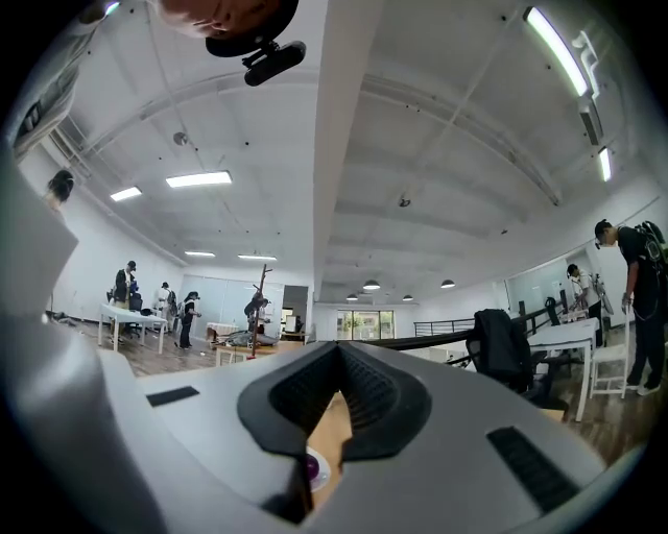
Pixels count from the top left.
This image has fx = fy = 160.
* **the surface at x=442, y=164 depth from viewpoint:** 2.17 m
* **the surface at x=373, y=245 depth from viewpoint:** 4.90 m
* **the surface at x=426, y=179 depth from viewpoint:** 2.54 m
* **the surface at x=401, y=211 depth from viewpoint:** 3.44 m
